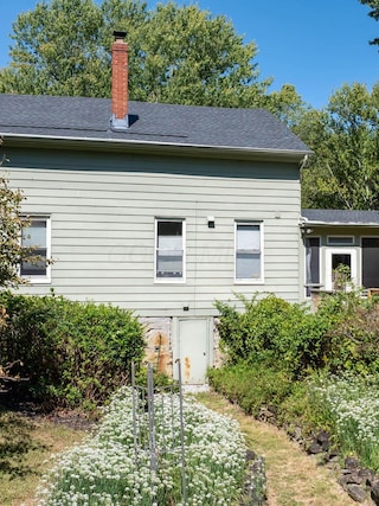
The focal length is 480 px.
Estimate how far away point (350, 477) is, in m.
5.668
